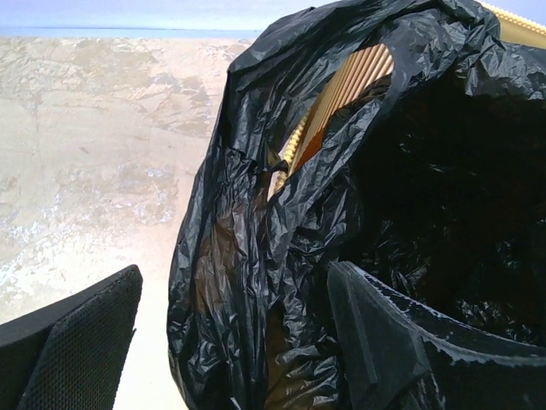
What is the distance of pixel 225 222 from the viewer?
13.2cm

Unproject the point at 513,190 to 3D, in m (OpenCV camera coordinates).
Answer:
(0.154, -0.010, 0.239)

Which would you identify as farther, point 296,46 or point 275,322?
point 296,46

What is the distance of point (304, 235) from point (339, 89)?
0.211 ft

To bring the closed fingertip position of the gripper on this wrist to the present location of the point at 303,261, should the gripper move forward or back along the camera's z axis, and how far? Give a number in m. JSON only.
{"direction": "back", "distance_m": 0.019}

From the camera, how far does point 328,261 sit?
0.13 metres

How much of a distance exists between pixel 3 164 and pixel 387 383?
1.632 ft

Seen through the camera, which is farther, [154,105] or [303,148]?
[154,105]

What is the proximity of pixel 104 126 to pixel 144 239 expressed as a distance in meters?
0.17

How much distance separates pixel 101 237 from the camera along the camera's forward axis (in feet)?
1.36

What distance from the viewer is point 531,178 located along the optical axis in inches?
8.51

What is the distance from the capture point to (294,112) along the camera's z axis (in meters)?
0.15

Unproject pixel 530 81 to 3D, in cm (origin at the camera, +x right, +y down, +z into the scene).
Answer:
(11.3, -5.4, 16.4)

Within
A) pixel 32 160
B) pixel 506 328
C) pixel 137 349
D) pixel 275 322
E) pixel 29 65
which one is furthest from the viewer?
pixel 29 65

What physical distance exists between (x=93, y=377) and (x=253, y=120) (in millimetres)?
104

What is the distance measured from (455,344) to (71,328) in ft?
0.28

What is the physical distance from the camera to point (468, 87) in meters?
0.17

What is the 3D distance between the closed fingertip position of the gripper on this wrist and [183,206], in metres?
0.32

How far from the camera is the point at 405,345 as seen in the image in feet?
0.25

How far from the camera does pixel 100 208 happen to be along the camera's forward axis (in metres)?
0.43

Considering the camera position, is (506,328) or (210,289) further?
(506,328)

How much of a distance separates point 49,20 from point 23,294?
1.288 feet

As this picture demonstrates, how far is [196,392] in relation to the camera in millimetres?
115

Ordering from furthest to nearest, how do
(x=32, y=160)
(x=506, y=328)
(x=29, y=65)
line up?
(x=29, y=65)
(x=32, y=160)
(x=506, y=328)

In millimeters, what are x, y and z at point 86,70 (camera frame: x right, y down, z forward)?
(-260, -187, 499)

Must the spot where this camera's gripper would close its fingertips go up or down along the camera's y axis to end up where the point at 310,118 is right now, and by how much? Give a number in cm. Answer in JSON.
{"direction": "up", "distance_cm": 6.1}

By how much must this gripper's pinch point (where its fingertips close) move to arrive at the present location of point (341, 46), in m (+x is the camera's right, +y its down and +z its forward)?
(0.043, -0.094, 0.012)
